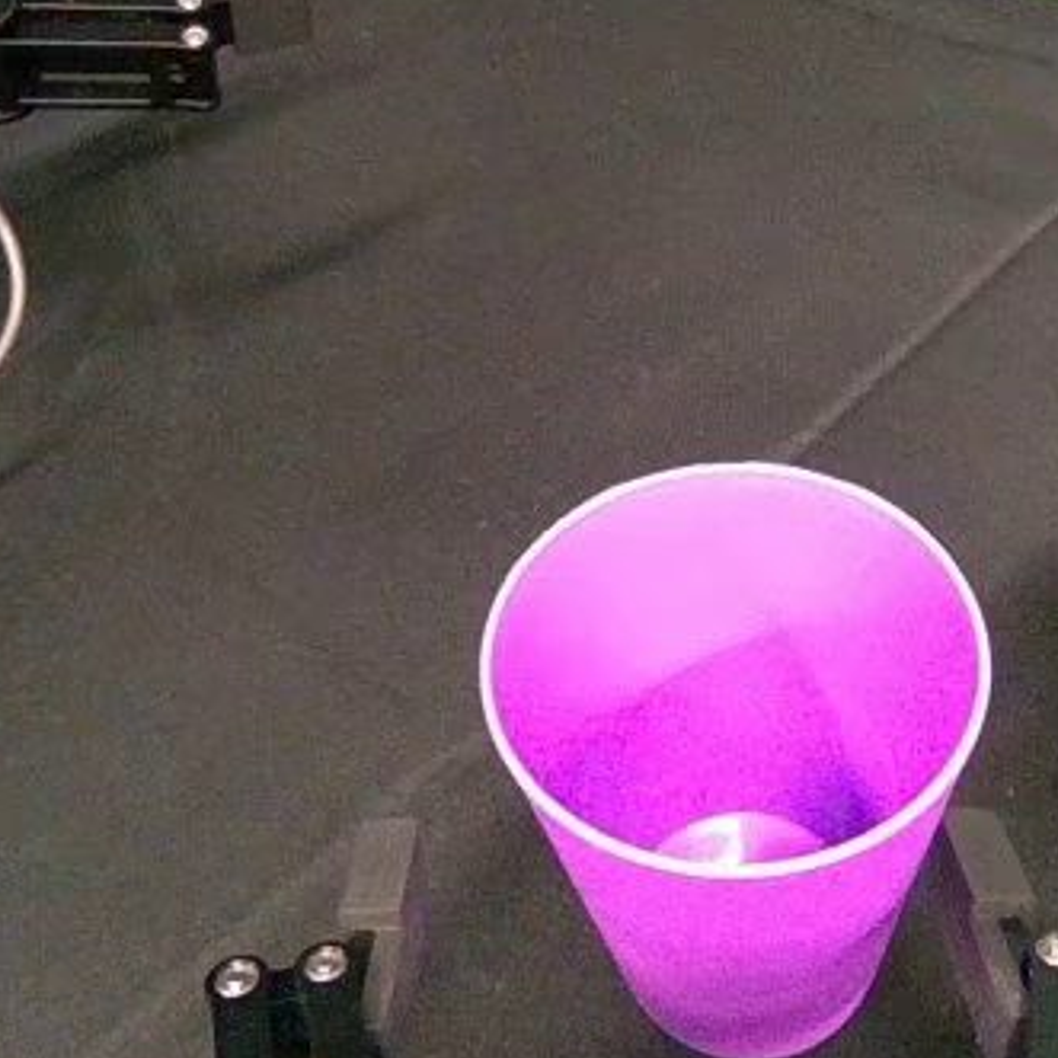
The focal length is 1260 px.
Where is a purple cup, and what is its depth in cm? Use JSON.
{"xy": [736, 653], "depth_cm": 20.0}
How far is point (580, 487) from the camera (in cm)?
29.4
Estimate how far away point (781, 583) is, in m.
0.190
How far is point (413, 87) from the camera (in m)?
0.434
